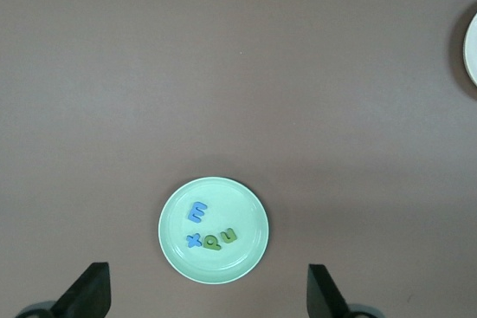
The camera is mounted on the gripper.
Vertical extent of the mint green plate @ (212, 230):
1.9 centimetres
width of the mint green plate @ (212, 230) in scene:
19.9 centimetres
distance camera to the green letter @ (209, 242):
62.4 centimetres
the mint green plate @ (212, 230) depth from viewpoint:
62.7 centimetres
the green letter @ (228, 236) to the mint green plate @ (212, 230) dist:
3.3 centimetres
